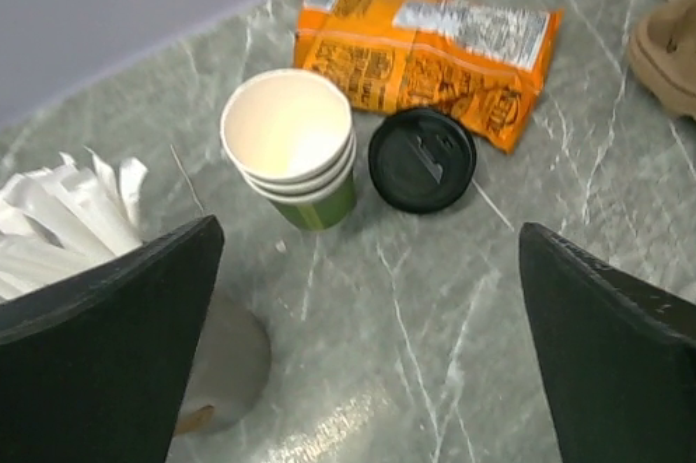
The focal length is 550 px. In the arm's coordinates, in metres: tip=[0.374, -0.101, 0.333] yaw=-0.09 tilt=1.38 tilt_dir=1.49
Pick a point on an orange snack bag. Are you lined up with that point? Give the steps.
Orange snack bag: at (398, 46)
Going straight down, the gripper lands at: (403, 387)
Error right in the picture ≈ -0.003 m
Error up in the picture ≈ 0.298 m
Picture right, in the arm's axes = (cos(yaw), sin(yaw)) = (cos(-0.09), sin(-0.09)) = (0.996, -0.090)
Picture up, in the arm's axes = (-sin(yaw), cos(yaw)) = (0.090, 0.996)
Move = error right × picture right + error up × picture up = -0.003 × (0.996, -0.090) + 0.298 × (0.090, 0.996) = (0.024, 0.297) m
Target = tip + move = (0.374, -0.101) + (0.024, 0.297) = (0.398, 0.196) m
Length of the move = √(0.024² + 0.297²) = 0.298 m
Lined up (within 0.02 m)? 0.298 ≥ 0.02, so no
